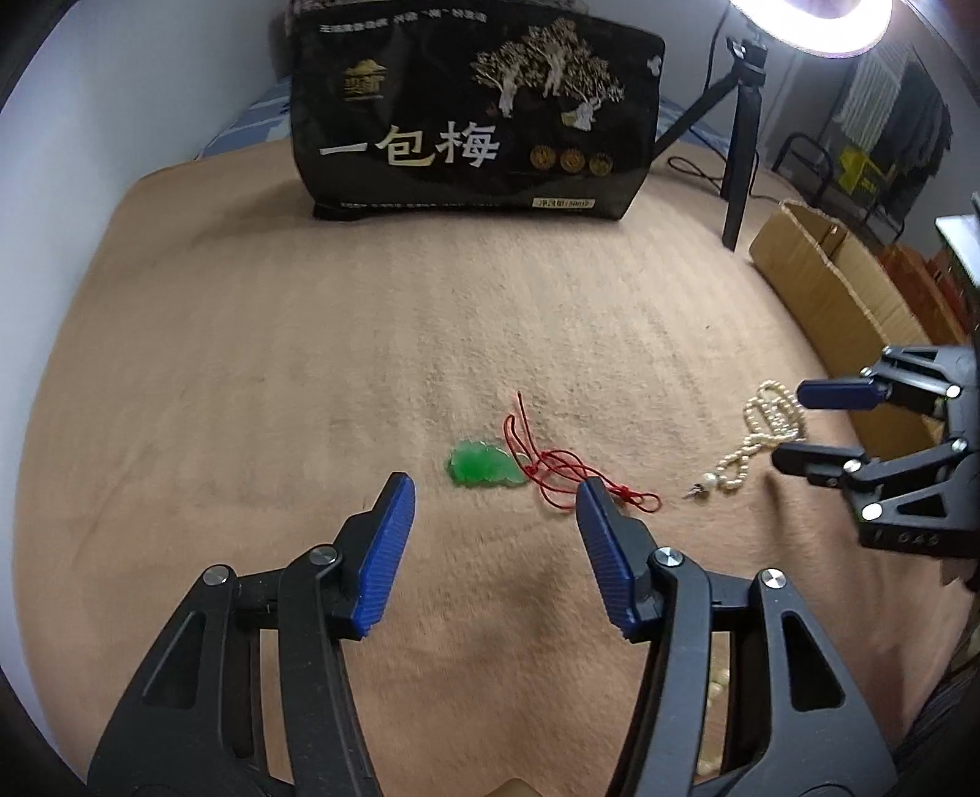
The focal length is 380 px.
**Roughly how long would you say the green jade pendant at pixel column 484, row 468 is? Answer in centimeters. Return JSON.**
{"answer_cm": 2.8}

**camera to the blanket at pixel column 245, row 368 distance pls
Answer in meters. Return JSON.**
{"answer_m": 0.157}

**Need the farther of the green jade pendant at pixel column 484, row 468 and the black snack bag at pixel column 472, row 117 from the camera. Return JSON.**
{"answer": "black snack bag"}

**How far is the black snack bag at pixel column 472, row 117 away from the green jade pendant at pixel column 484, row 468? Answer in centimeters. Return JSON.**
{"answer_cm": 20.0}

